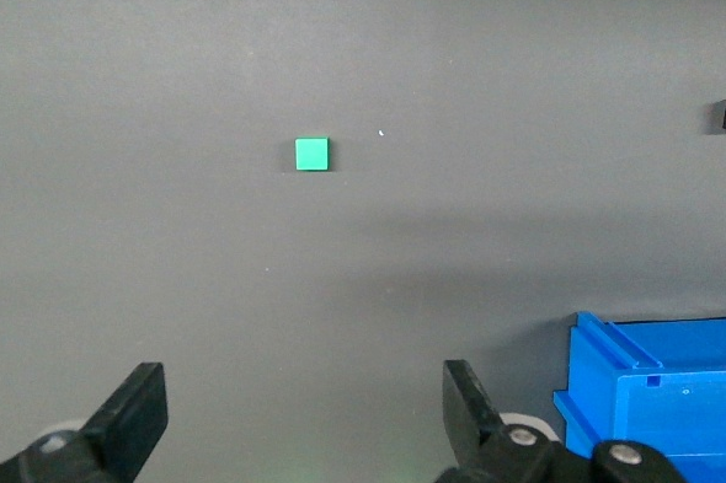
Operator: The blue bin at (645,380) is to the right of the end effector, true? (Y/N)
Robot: Y.
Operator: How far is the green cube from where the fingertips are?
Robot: Approximately 40.7 centimetres.
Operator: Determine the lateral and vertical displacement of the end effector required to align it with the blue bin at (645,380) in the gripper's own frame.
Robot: Right 31.5 centimetres, down 12.9 centimetres.
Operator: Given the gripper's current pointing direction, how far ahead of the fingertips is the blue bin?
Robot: Approximately 29.3 centimetres.
